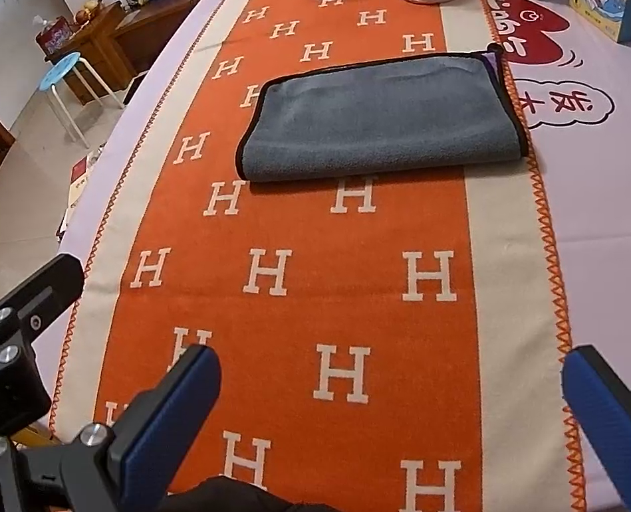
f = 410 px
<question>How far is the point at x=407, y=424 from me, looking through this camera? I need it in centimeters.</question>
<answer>28 centimeters</answer>
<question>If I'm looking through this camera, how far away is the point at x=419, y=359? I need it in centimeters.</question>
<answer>31 centimeters</answer>
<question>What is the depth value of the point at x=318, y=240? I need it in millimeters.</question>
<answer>388 millimeters</answer>
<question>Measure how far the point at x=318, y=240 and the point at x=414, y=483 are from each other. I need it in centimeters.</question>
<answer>23 centimeters</answer>
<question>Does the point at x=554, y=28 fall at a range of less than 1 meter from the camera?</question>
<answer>yes</answer>
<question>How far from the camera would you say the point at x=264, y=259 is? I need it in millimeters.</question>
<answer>396 millimeters</answer>
